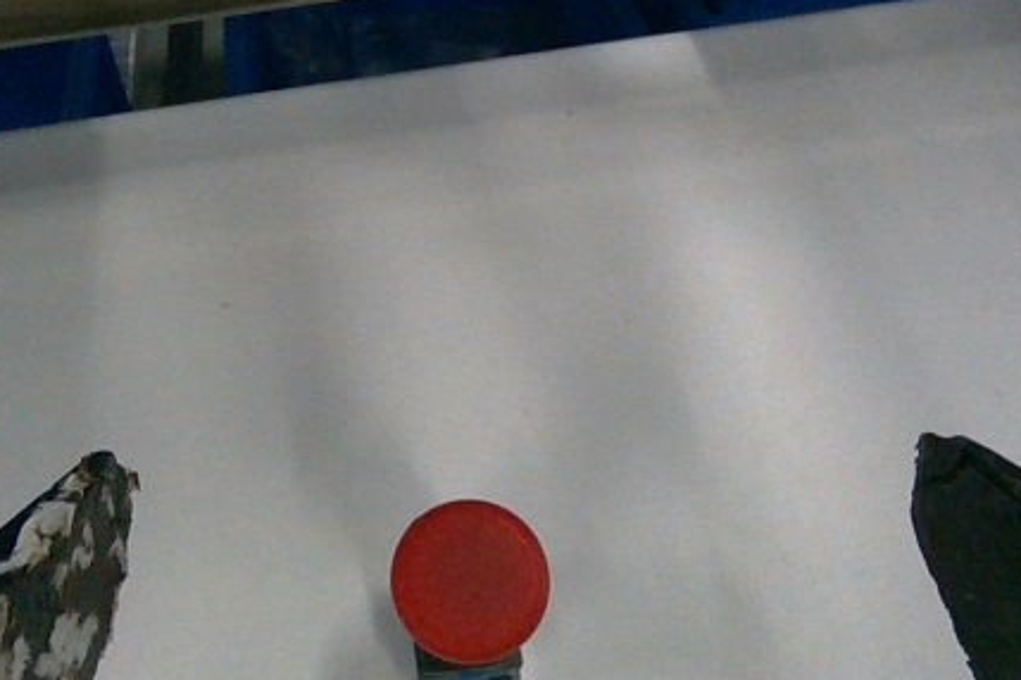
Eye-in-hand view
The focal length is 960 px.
width across the red button = 4 cm
the red button distance to camera = 23 cm
